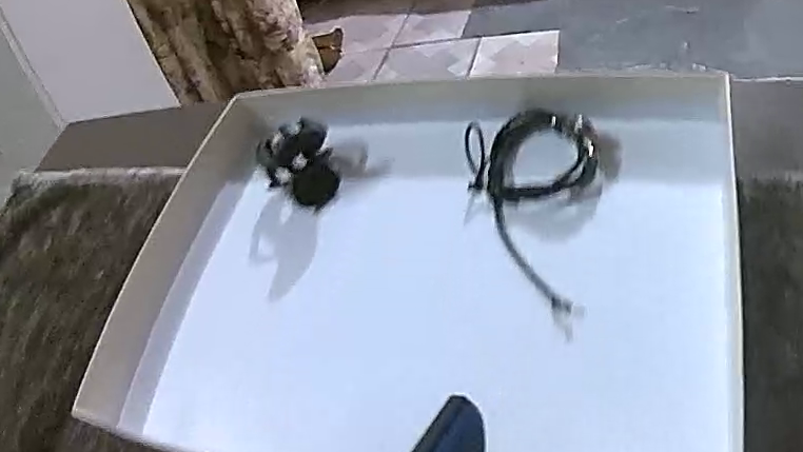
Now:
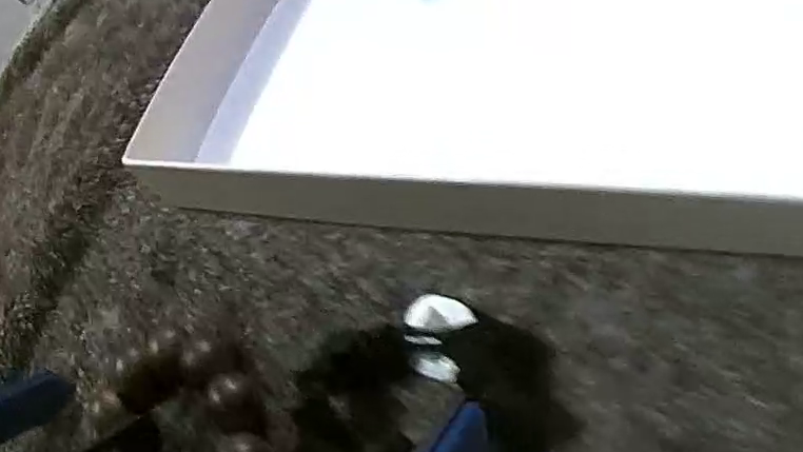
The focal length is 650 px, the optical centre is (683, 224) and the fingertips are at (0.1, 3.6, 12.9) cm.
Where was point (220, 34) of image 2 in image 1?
[136, 304]
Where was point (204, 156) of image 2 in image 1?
[126, 418]
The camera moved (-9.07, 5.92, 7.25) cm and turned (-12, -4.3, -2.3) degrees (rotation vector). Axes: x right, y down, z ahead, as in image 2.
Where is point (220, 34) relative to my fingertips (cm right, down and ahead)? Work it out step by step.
In image 1: (136, 304)
Lens distortion: too large to triangulate
Depth ≈ 21.6 cm
Right of the camera ≈ -19.7 cm
Down from the camera ≈ -8.1 cm
From the fingertips = (right, down, depth) - fingertips = (-19.7, -8.1, 21.6) - (0.1, 3.6, 12.9) = (-19.8, -11.7, 8.7) cm
Between the fingers? no
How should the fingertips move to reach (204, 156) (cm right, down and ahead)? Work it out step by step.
In image 1: (126, 418)
Lens distortion: too large to triangulate
Depth ≈ 21.0 cm
Right of the camera ≈ -19.4 cm
Down from the camera ≈ -2.8 cm
From the fingertips = (right, down, depth) - fingertips = (-19.4, -2.8, 21.0) - (0.1, 3.6, 12.9) = (-19.5, -6.4, 8.1) cm
Between the fingers? no
